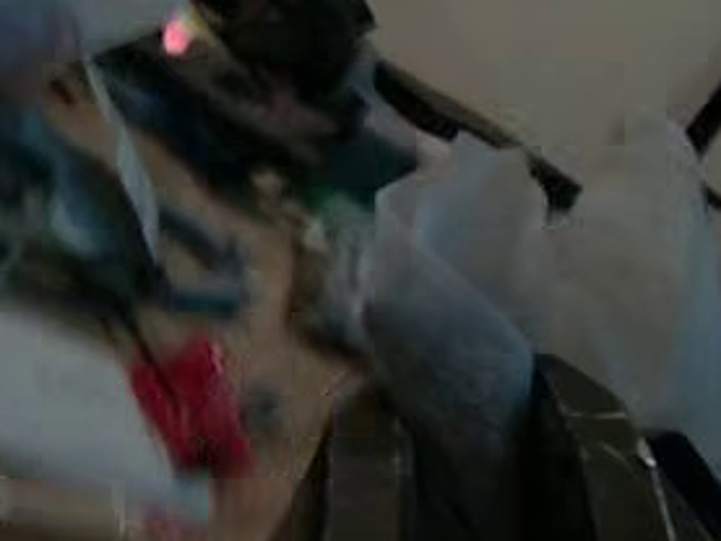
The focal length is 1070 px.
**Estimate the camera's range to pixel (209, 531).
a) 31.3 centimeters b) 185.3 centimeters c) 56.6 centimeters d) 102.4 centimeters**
a

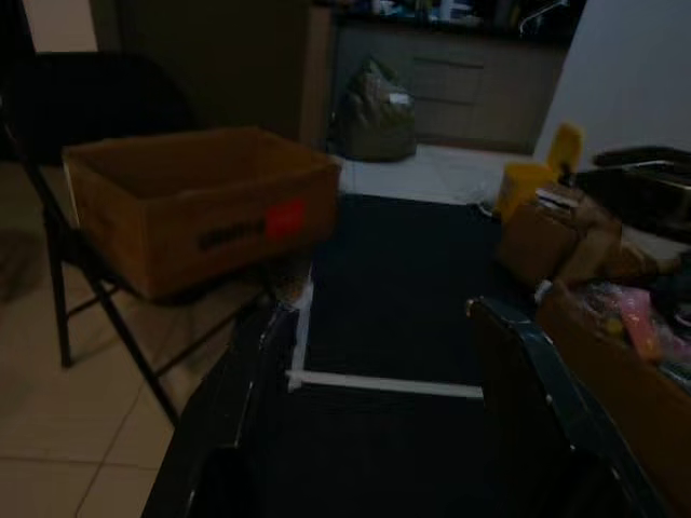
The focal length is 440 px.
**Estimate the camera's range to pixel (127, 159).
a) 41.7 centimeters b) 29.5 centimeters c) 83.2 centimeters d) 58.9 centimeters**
c

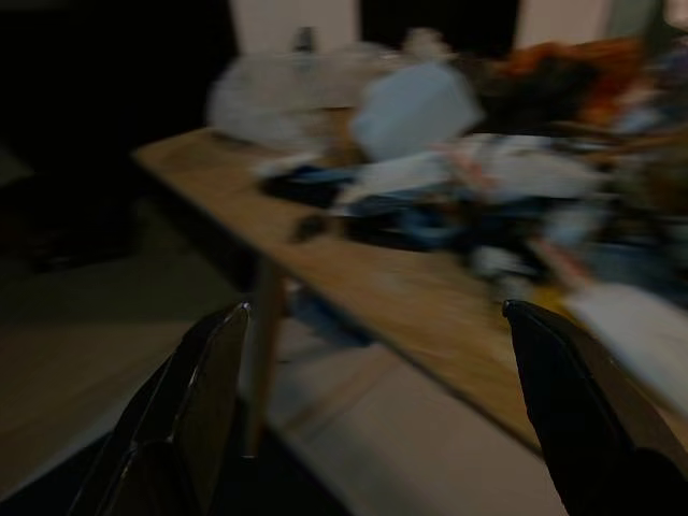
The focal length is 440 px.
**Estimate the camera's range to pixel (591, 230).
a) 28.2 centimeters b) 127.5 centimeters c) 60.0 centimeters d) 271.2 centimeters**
a

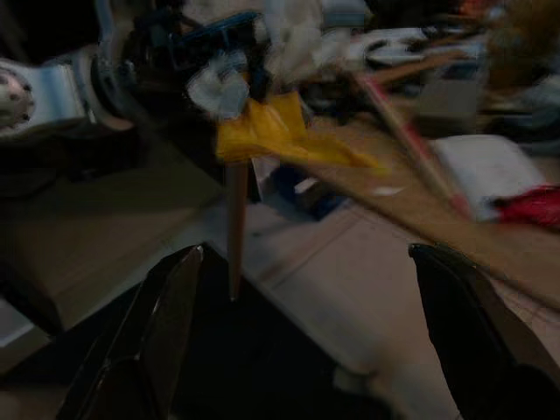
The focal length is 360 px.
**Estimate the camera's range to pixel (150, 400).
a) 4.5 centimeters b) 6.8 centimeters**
b

